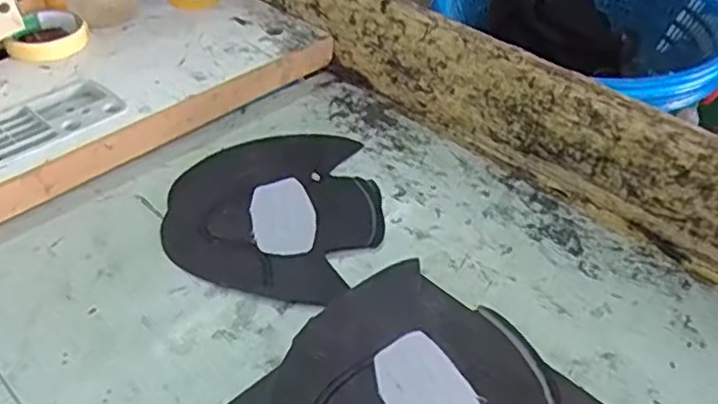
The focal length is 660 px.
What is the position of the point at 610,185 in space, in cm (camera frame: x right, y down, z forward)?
(22.9, -1.5, 60.4)

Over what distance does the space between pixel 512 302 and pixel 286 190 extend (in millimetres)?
223

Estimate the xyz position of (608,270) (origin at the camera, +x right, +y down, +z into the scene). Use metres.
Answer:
(0.211, 0.058, 0.560)

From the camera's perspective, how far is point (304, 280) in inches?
21.05

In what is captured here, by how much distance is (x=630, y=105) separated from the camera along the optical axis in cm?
55.0

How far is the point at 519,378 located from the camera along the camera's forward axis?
0.433 m

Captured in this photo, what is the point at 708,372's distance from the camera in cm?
48.5

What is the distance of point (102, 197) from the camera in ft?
1.990

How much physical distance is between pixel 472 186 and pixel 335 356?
26.2 centimetres

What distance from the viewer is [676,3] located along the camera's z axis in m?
1.312

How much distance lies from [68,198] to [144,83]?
0.468 feet

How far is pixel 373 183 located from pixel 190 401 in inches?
10.74

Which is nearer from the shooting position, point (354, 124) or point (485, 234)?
point (485, 234)

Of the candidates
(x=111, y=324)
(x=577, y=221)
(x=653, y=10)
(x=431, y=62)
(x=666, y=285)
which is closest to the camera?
(x=111, y=324)

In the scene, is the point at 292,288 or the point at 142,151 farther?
the point at 142,151

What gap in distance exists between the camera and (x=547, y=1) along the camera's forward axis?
136.7 cm

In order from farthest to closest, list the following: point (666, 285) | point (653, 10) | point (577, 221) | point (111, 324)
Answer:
1. point (653, 10)
2. point (577, 221)
3. point (666, 285)
4. point (111, 324)

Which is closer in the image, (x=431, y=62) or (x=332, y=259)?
(x=332, y=259)

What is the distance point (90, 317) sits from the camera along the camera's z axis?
1.632ft

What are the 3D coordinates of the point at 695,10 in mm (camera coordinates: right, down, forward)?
(651, -370, 1282)

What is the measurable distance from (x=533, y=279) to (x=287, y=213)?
0.216 m

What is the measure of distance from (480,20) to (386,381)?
3.612ft

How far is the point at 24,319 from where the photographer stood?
0.493m
